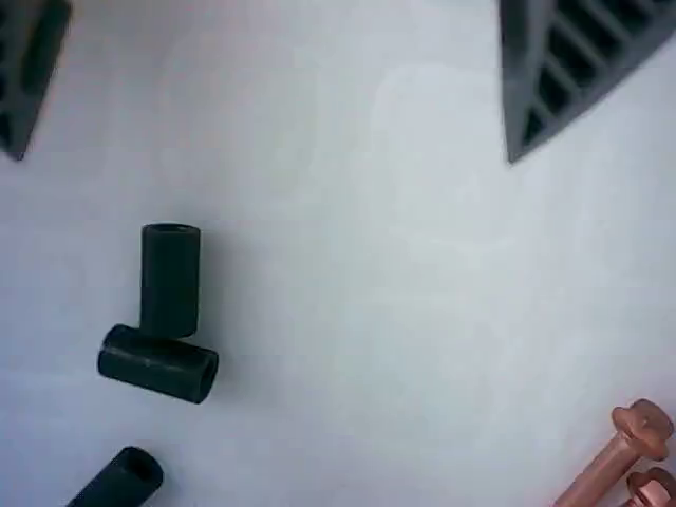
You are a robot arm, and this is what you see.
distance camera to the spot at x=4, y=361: 26 cm
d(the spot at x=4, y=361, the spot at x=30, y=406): 3 cm
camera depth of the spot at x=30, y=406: 26 cm
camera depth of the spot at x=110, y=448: 26 cm
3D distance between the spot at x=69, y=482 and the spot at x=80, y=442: 2 cm
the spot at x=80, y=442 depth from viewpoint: 26 cm
